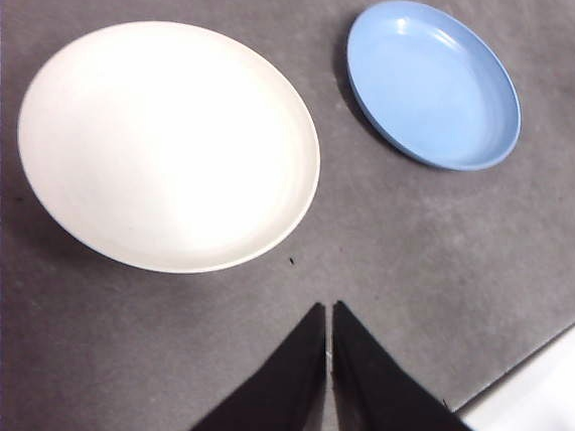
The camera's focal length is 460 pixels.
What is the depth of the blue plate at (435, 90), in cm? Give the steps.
Physical span ≈ 19.8 cm
Edge pixels: (360, 15), (503, 158)
Apparent span = √((503 - 360)² + (158 - 15)²) = 202 px
Depth = focal length · physical span / apparent span = 460 · 19.8 / 202 = 45.1 cm
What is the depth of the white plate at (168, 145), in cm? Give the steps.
Physical span ≈ 19.9 cm
Edge pixels: (19, 147), (317, 147)
Apparent span = 317 - 19 = 298 px
Depth = focal length · physical span / apparent span = 460 · 19.9 / 298 = 30.7 cm
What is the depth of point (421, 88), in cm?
47.0
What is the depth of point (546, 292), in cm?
43.2
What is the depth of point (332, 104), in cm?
42.4
